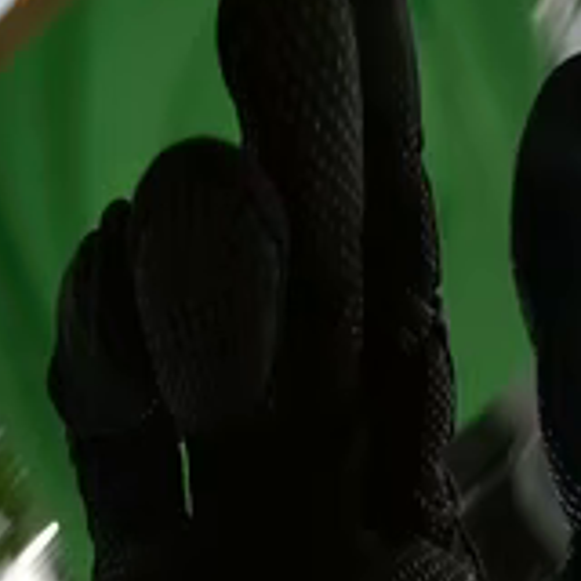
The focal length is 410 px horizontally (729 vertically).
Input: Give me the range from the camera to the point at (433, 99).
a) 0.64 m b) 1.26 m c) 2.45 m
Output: b
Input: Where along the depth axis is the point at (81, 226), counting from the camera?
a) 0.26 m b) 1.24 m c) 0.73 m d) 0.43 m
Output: b
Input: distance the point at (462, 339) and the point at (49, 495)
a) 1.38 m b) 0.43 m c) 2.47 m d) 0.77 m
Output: a
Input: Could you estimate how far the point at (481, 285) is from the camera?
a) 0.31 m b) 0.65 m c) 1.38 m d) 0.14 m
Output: c
